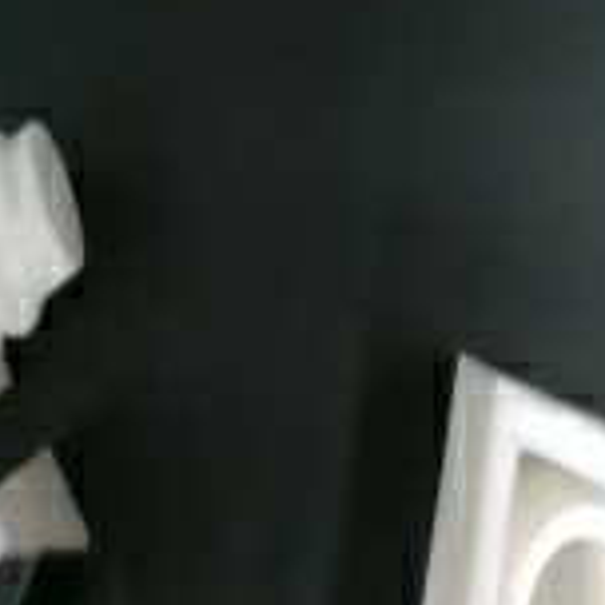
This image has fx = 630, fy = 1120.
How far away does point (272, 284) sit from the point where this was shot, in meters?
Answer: 0.154 meters
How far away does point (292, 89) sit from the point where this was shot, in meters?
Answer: 0.153 meters
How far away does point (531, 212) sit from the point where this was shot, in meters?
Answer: 0.154 meters
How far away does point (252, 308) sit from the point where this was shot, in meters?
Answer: 0.154 meters
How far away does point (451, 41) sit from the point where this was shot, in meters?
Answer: 0.153 meters
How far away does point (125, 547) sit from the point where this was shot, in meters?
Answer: 0.156 meters
